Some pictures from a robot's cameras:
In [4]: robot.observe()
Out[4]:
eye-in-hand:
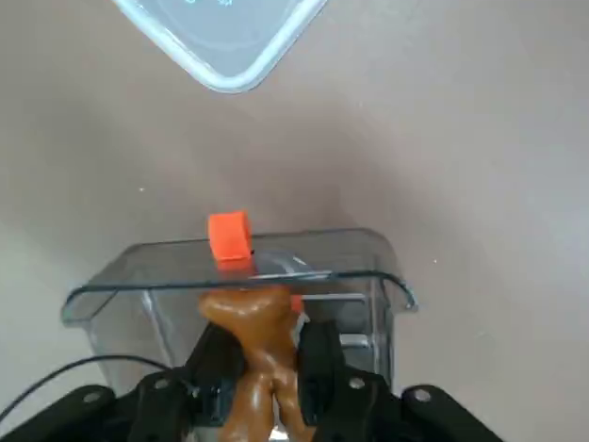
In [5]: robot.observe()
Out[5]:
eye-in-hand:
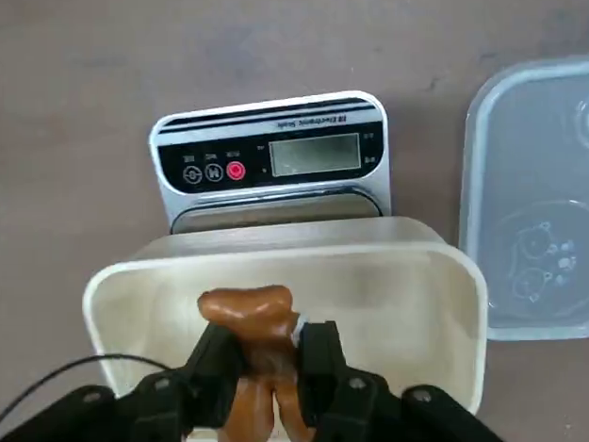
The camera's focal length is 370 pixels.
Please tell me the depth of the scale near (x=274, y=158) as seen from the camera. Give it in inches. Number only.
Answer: 8.9
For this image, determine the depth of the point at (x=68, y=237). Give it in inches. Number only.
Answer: 11.0
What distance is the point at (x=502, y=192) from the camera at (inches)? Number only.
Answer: 9.3
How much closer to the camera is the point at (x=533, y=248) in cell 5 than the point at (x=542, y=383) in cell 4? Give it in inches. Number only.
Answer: 2.4
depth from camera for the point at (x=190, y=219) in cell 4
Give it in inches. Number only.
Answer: 11.0
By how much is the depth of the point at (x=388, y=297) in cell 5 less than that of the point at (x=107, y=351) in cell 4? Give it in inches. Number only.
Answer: 4.7
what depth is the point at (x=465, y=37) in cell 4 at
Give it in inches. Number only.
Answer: 8.4
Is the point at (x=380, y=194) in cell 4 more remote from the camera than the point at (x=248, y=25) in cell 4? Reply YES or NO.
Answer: YES.
